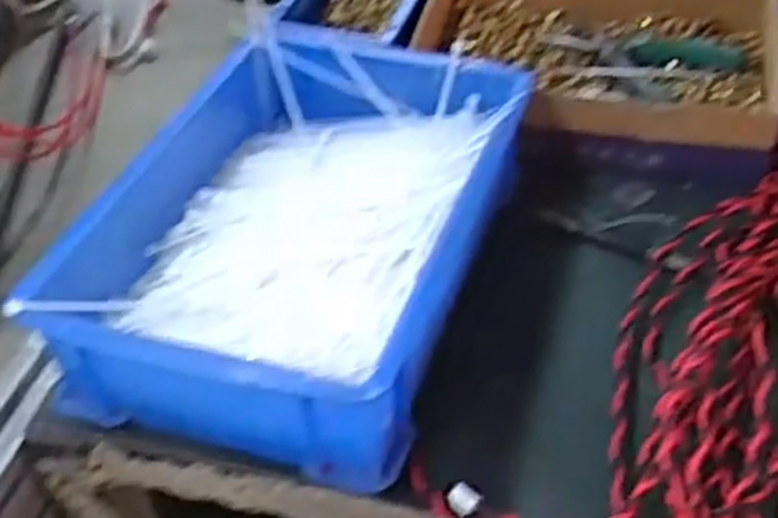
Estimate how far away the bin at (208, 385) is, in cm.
59.0
